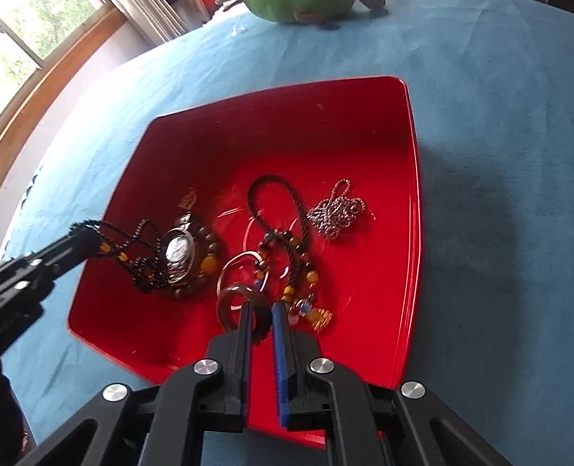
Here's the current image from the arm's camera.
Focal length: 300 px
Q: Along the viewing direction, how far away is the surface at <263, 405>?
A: 178 millimeters
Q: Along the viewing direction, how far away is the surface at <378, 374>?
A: 169 millimeters
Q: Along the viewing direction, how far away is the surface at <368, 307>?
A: 191 millimeters
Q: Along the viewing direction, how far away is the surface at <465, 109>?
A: 226 millimeters
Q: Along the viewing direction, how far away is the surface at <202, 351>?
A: 216 millimeters
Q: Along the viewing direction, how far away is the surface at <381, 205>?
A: 220 millimeters
